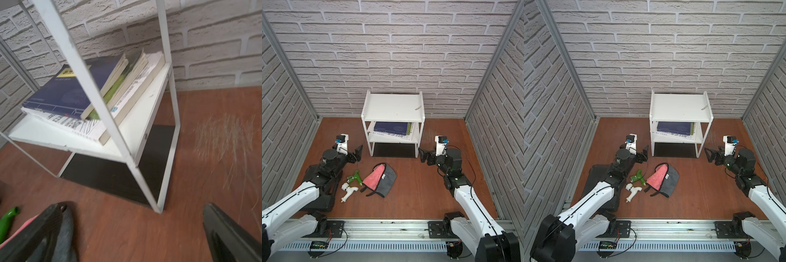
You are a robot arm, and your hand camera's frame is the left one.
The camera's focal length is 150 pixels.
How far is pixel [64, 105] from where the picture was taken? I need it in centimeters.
23.3 cm or so.

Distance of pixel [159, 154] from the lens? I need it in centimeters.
Maybe 36.2 cm.

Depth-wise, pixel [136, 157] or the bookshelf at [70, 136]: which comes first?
Pixel [136, 157] is closest.

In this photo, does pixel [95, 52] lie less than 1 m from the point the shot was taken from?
Yes.

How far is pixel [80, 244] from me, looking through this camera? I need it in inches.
About 11.7 in.

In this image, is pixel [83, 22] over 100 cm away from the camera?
No.

